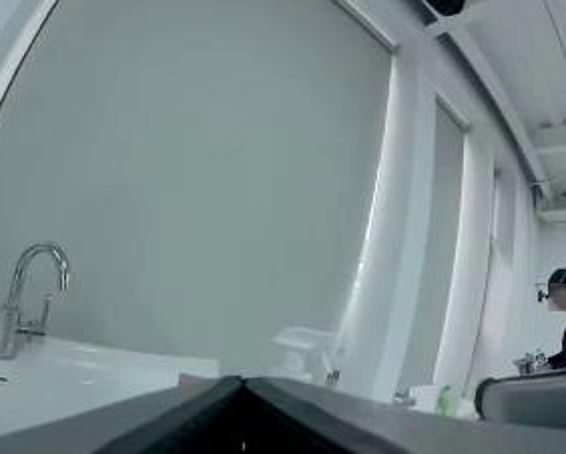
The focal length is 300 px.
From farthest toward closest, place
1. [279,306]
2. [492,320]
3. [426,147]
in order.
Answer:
[492,320] > [426,147] > [279,306]

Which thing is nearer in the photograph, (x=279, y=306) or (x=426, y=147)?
(x=279, y=306)

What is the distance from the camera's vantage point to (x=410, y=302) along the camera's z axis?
4.782 ft

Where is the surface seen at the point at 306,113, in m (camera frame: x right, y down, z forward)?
(0.105, -0.490, 1.280)

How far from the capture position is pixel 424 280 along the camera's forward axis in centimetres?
188.8

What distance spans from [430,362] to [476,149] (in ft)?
5.63

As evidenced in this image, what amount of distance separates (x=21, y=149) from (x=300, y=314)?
3.752 feet

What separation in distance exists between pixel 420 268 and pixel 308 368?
4.202 ft

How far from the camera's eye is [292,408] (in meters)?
0.08

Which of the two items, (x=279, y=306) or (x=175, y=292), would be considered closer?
(x=175, y=292)

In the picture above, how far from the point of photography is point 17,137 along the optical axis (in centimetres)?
63.2

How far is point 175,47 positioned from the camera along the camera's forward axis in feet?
3.03

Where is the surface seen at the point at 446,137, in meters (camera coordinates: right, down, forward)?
(1.250, -0.676, 2.177)

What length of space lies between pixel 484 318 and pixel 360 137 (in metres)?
2.33

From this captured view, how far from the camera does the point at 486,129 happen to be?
2.32 metres

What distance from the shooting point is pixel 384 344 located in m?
1.33

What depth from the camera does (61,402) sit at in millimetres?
441

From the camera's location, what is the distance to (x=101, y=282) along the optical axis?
77.1 centimetres

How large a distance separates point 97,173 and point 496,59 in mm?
2792

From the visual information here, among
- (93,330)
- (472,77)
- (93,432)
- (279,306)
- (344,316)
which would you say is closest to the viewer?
(93,432)

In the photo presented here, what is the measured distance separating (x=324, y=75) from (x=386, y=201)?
0.69m

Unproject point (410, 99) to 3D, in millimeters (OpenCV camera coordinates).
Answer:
(729, -717, 1622)

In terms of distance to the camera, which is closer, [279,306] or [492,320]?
[279,306]
